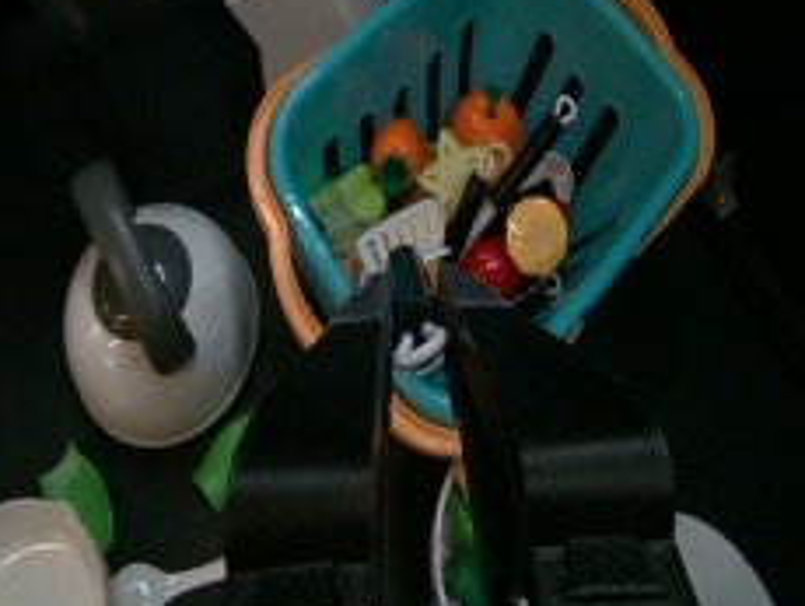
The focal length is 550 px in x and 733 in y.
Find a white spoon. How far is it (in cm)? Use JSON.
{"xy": [141, 590], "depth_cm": 32.1}
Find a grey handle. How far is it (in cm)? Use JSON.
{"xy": [106, 211], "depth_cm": 27.6}
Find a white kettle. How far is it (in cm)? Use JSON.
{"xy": [162, 313], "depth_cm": 28.6}
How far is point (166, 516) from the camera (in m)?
0.35
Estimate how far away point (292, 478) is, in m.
0.07
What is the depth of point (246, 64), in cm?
48.9
